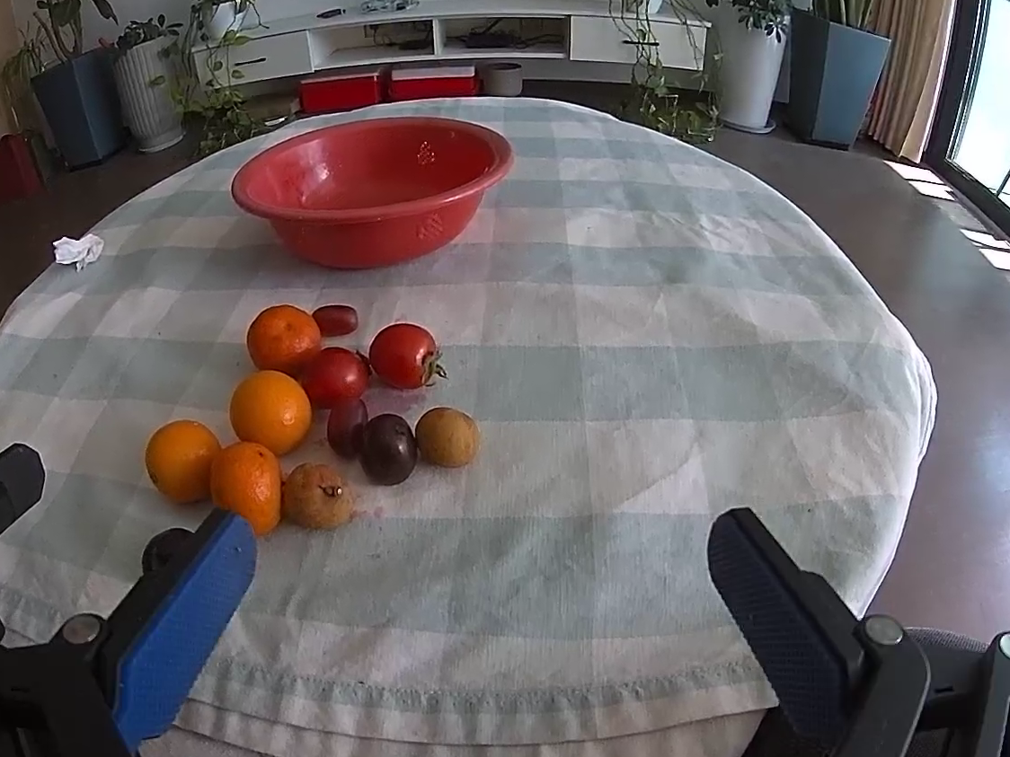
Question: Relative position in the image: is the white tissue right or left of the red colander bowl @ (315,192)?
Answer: left

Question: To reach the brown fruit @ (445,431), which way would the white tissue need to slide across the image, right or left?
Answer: right

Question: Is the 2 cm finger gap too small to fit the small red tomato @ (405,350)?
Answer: yes

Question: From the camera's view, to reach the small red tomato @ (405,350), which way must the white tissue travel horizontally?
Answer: right

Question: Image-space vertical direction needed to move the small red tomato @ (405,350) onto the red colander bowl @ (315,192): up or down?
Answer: up

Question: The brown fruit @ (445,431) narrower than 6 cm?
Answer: yes

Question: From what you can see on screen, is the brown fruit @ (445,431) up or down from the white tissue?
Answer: down

